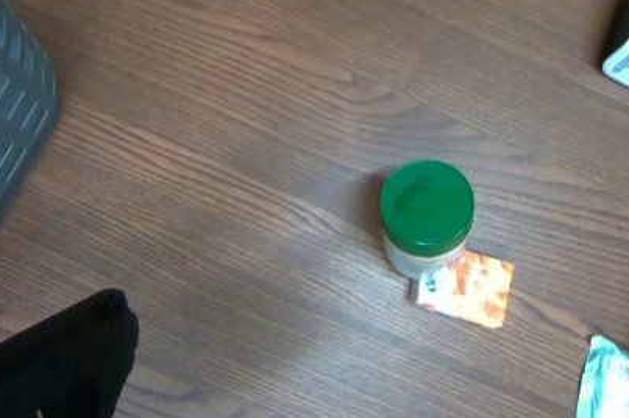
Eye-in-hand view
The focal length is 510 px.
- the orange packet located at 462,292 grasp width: 3 in.
